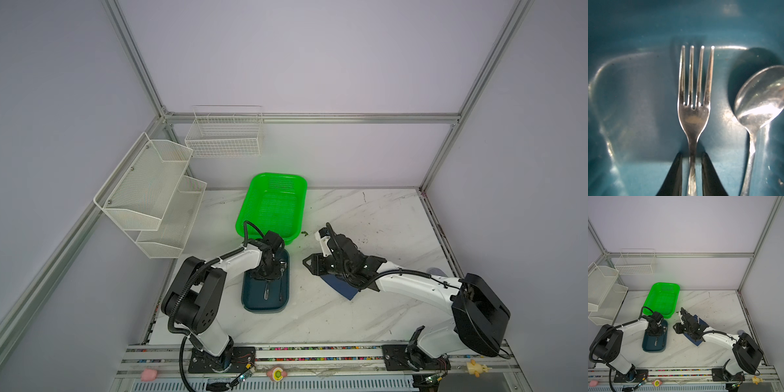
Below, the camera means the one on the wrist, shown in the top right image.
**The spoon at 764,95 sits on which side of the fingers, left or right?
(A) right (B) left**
(A) right

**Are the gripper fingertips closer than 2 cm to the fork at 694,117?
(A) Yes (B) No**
(B) No

